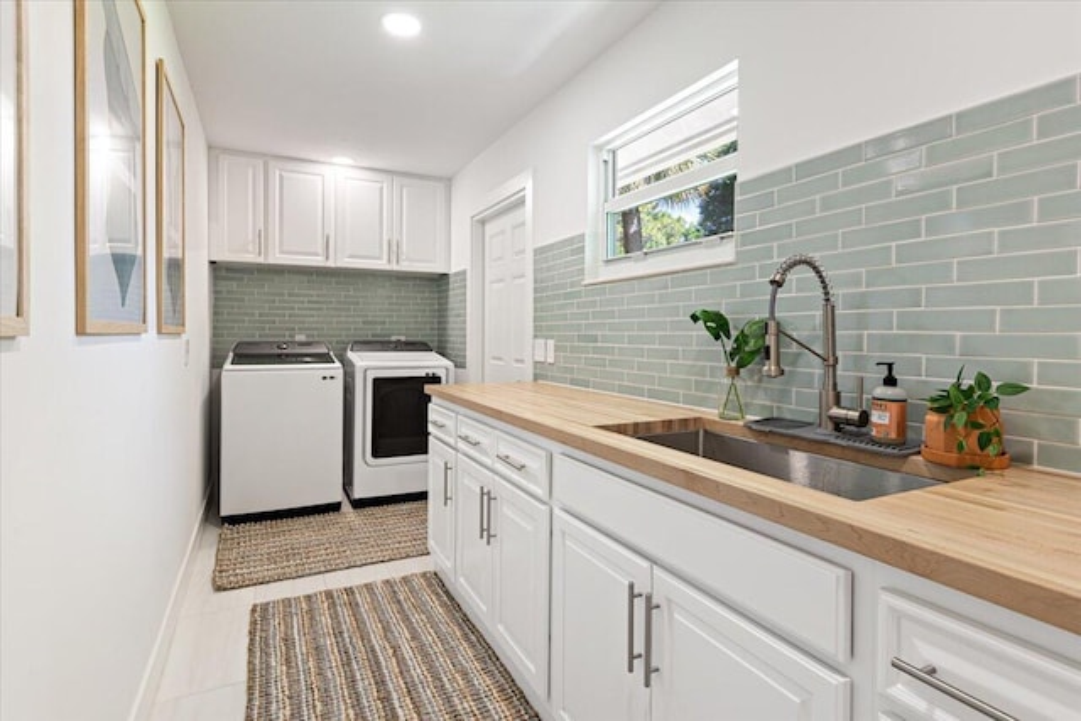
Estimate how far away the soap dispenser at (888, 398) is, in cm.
123.6
